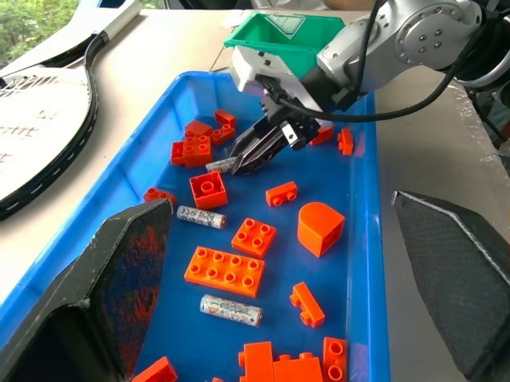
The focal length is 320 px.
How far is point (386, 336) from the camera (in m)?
0.165
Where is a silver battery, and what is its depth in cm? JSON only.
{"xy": [233, 310], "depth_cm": 22.3}
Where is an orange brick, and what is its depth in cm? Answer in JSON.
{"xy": [218, 270], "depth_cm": 24.7}
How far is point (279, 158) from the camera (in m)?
0.333
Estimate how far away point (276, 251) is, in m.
0.262
